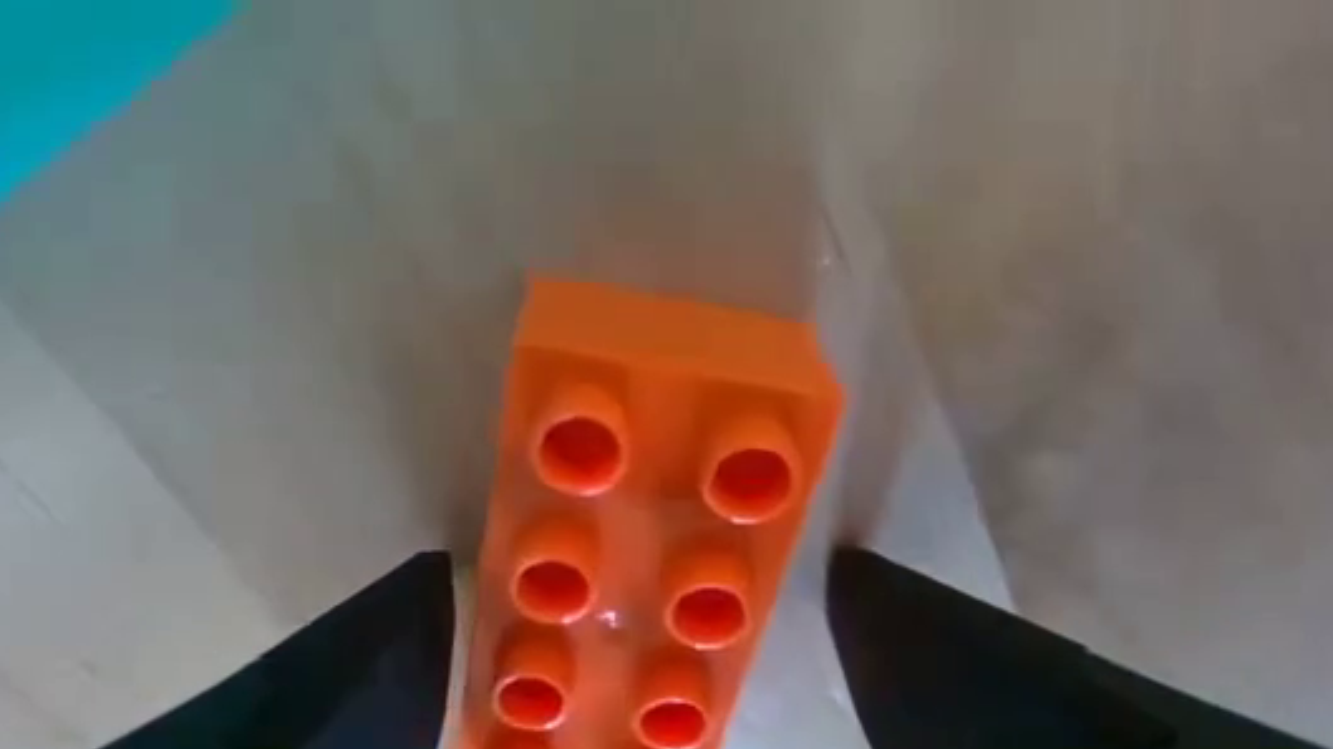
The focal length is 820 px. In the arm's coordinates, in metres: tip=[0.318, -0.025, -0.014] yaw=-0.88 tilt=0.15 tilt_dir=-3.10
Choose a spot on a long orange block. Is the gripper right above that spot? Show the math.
Long orange block: at (671, 412)
Spot straight below the gripper: (647, 593)
Gap right in the picture ≈ 0.000 m
Gap up in the picture ≈ 0.035 m
Picture right, in the arm's axes = (cos(yaw), sin(yaw)) = (cos(-0.88), sin(-0.88)) = (0.637, -0.771)
Picture up, in the arm's axes = (-sin(yaw), cos(yaw)) = (0.771, 0.637)
Move = gap right × picture right + gap up × picture up = 0.000 × (0.637, -0.771) + 0.035 × (0.771, 0.637) = (0.027, 0.022) m
Target = tip + move = (0.318, -0.025) + (0.027, 0.022) = (0.345, -0.003) m
Length of the move = √(0.027² + 0.022²) = 0.035 m
Lined up (within 0.02 m)? 0.035 ≥ 0.02, so no
